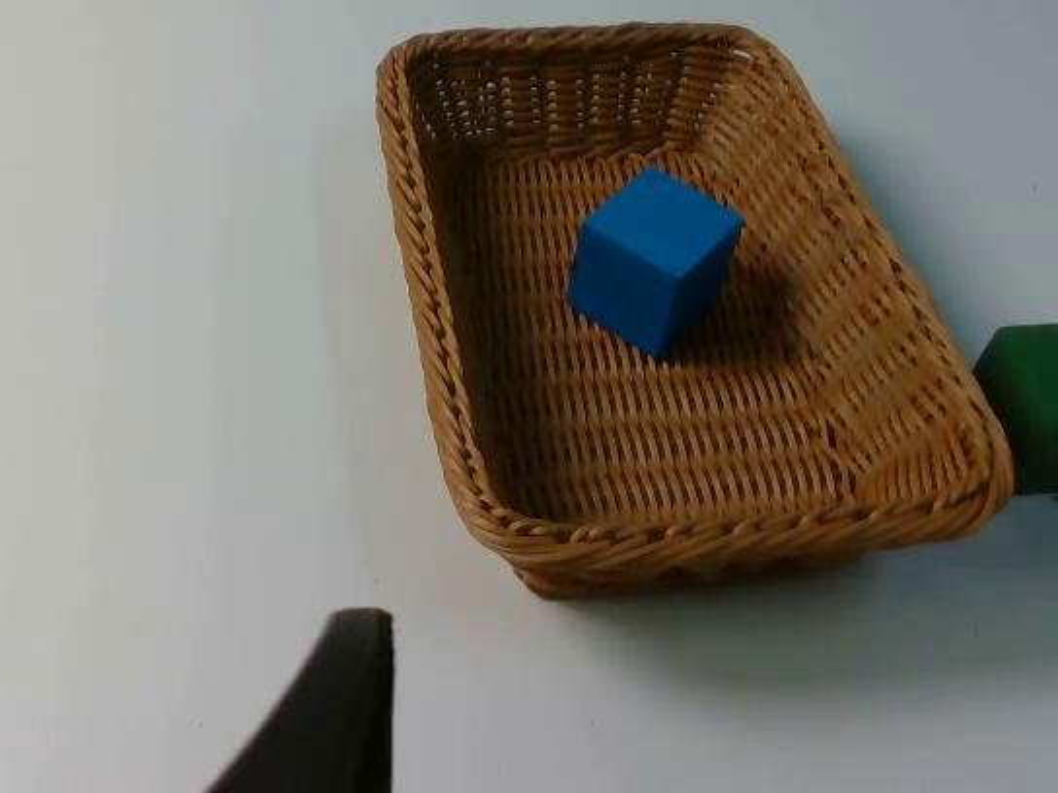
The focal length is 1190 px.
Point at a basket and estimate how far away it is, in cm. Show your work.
Location: (419, 249)
Edge pixels: (418, 338), (894, 248)
Apparent span = √((894 - 418)² + (338 - 248)²) = 484 px
Real span ≈ 19.7 cm
Distance from the camera = focal length · real span / apparent span = 1190 · 19.7 / 484 = 48.4 cm
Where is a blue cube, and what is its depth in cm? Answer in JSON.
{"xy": [656, 261], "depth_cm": 47.9}
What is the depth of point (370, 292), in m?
0.546
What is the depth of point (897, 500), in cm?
40.3
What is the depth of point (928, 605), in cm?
45.5
